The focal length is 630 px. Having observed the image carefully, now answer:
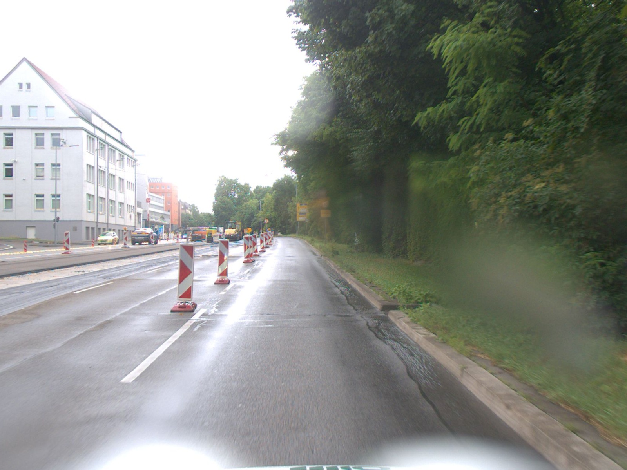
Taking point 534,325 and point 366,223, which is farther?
point 366,223

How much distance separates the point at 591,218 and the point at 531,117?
3.80 metres

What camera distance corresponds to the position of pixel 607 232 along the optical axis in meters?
9.16

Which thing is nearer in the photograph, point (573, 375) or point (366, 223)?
point (573, 375)

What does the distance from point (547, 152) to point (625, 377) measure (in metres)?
4.81

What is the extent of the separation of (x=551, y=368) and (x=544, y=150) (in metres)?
4.66

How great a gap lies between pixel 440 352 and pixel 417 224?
19.0 metres

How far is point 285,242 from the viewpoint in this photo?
56.0 metres

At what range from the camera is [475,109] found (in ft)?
40.5

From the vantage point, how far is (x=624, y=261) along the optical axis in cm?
842

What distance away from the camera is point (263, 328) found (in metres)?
10.2

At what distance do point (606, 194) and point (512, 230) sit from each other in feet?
4.59

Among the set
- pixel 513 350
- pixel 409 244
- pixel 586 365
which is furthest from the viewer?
pixel 409 244

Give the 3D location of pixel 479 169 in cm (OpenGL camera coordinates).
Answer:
(320, 120, -1222)

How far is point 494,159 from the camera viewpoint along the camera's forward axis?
1014 centimetres

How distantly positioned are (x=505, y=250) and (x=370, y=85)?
256 inches

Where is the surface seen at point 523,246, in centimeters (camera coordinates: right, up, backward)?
(308, -16, -932)

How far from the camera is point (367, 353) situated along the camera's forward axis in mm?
8098

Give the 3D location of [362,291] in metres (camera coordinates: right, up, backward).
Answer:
(1.25, -1.36, -15.98)

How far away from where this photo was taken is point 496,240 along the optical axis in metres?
10.5

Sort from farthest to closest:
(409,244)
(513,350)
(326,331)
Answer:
(409,244) → (326,331) → (513,350)

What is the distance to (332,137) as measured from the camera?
29.3 m

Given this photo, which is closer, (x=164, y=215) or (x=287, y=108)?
(x=164, y=215)
